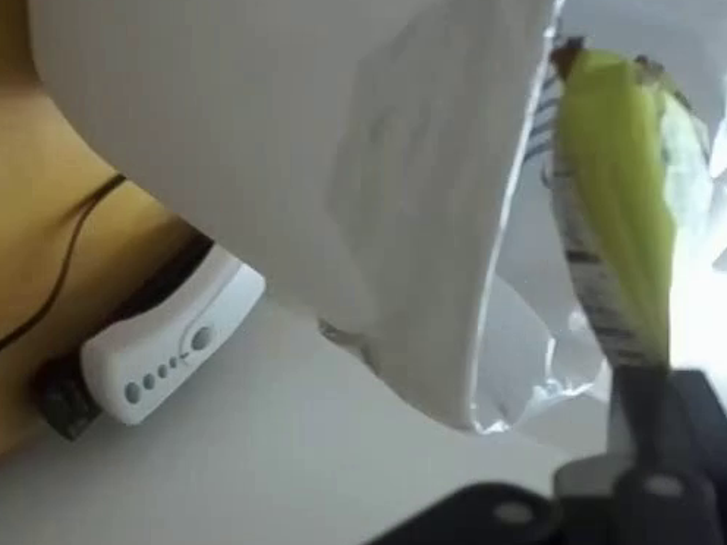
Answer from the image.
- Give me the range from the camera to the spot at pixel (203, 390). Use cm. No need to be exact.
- About 69 cm from the camera.
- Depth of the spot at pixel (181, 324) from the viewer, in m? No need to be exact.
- Estimated at 0.63 m.
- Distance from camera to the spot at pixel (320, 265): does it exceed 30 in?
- no
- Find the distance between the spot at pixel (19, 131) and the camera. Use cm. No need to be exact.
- Depth: 55 cm.
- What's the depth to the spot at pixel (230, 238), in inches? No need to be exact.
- 18 in from the camera.
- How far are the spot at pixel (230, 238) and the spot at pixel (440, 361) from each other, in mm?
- Looks like 117 mm.
